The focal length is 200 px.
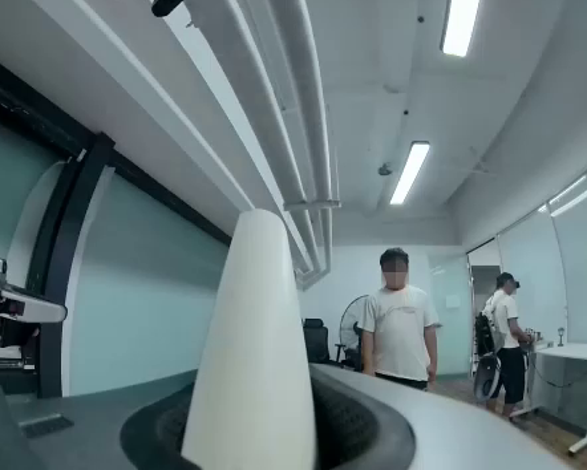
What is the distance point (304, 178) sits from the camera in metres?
2.80

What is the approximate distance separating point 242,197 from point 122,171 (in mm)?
671

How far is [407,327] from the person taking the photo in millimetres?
1153

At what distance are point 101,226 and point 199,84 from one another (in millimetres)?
699

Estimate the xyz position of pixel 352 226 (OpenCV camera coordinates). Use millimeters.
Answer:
(1119, -175, 3773)

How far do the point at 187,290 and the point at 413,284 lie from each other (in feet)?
11.43

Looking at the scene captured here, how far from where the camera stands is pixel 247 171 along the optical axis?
115.8 cm

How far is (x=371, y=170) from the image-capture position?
9.363 feet

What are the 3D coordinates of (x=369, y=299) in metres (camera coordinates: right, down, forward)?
(0.573, 0.463, 1.394)

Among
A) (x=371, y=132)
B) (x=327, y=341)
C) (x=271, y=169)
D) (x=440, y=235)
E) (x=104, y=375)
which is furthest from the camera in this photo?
(x=440, y=235)

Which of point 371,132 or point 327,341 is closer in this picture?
point 371,132

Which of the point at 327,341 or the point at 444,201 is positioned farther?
the point at 444,201

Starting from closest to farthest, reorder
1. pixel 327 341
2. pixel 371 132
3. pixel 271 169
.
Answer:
pixel 271 169 → pixel 371 132 → pixel 327 341

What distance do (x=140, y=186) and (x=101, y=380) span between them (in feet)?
2.98

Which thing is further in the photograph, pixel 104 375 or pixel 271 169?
pixel 271 169

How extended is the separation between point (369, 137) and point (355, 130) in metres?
0.21

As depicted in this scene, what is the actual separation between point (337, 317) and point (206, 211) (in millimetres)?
2838

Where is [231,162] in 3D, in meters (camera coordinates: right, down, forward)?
(-0.334, -0.408, 1.063)

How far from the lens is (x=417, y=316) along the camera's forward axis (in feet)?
3.88

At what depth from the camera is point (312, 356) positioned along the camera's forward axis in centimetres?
261.4

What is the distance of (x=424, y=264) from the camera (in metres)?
3.27

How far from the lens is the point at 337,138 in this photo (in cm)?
237.9

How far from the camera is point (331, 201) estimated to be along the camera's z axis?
1410 millimetres
